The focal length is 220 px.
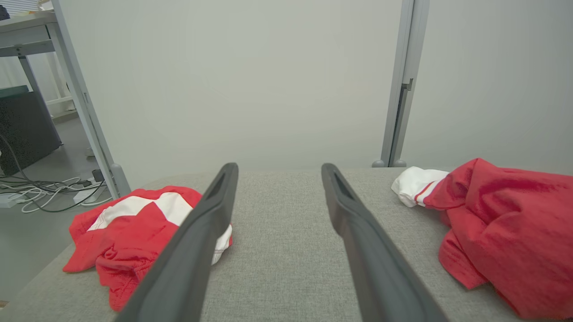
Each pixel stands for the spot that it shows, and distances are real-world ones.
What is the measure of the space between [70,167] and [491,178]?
78.47 inches

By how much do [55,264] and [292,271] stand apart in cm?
30.7

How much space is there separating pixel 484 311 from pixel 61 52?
3.730 ft

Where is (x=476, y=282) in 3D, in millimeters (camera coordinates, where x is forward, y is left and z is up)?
(189, -170, -114)

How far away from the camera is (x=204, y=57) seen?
25.01 inches

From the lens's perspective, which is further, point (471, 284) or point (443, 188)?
point (443, 188)

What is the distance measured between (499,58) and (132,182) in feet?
4.193

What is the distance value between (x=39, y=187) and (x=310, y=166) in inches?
56.99

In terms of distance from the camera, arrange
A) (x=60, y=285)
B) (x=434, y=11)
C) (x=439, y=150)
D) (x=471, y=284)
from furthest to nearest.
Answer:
(x=439, y=150) > (x=434, y=11) > (x=60, y=285) > (x=471, y=284)

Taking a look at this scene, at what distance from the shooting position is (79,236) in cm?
30.5

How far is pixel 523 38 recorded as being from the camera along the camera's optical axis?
55.4cm

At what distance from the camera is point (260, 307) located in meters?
0.200

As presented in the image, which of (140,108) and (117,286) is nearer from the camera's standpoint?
(117,286)

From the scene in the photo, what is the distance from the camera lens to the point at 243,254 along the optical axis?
254 millimetres

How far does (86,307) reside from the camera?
208mm

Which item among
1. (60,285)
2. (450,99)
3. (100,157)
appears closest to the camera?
(60,285)

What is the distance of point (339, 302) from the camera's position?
199 mm

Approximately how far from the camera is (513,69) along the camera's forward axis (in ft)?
1.929

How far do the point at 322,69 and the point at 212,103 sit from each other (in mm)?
351

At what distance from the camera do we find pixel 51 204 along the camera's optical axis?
3.404 ft

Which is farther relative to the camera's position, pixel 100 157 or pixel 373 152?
pixel 100 157

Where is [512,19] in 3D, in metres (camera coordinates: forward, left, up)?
(0.538, -0.593, 0.358)

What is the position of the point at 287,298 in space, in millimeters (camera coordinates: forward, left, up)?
(205, -1, -135)
